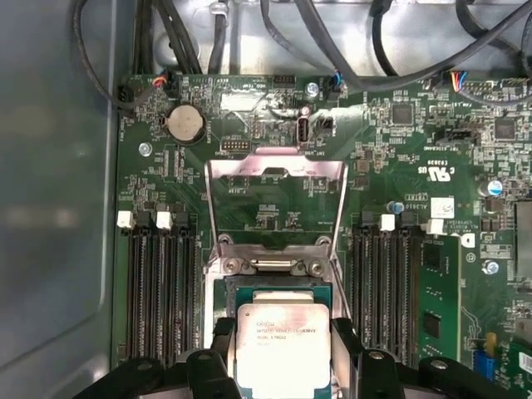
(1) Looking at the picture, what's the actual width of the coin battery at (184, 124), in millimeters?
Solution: Around 24 millimeters, I'd say.
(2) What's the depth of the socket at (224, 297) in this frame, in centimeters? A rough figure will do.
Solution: 18 centimeters.
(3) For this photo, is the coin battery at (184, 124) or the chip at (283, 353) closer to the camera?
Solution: That would be the chip.
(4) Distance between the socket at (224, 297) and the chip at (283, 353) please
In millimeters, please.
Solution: ~46 millimeters
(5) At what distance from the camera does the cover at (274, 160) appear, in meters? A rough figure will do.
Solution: I'd estimate 0.14 meters.
